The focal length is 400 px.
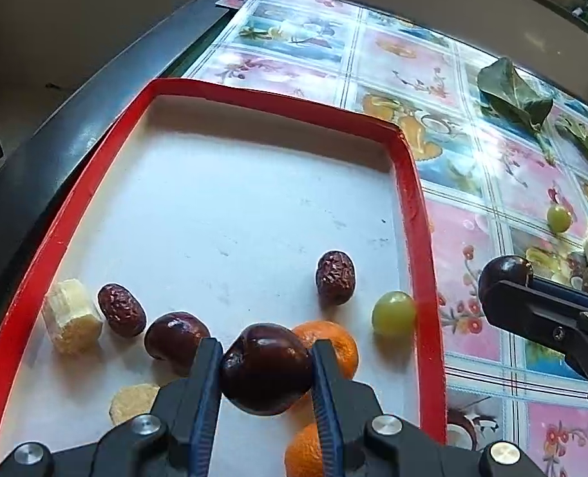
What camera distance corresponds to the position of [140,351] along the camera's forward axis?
0.577 feet

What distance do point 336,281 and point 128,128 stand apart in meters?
0.177

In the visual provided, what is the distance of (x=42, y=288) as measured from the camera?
0.560 ft

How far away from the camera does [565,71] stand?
1.112 metres

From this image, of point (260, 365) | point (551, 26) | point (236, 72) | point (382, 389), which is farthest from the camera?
point (551, 26)

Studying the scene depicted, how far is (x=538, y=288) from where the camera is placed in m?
0.151

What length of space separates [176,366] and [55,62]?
1718 millimetres

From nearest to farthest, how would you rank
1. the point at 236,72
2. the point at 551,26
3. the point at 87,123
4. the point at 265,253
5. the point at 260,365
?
the point at 260,365, the point at 265,253, the point at 87,123, the point at 236,72, the point at 551,26

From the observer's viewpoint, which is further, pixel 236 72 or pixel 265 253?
pixel 236 72

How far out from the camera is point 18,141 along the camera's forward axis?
1.253 m

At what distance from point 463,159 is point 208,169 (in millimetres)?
230

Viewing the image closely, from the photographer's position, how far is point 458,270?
0.838 ft

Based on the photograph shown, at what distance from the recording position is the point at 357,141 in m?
0.302

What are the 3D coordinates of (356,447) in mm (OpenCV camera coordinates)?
(14, 44, 76)

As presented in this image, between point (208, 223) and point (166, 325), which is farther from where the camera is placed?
point (208, 223)

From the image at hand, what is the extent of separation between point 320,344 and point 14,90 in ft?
6.594

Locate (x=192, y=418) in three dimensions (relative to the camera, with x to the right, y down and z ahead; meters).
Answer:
(-0.022, 0.040, 0.081)

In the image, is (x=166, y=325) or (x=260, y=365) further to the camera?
(x=166, y=325)

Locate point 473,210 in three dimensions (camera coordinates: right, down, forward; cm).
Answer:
(14.5, -2.3, 29.8)

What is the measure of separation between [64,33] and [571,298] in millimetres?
1728

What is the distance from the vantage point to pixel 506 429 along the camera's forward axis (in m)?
0.188

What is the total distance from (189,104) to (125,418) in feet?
0.761

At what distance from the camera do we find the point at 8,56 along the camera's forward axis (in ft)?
4.237
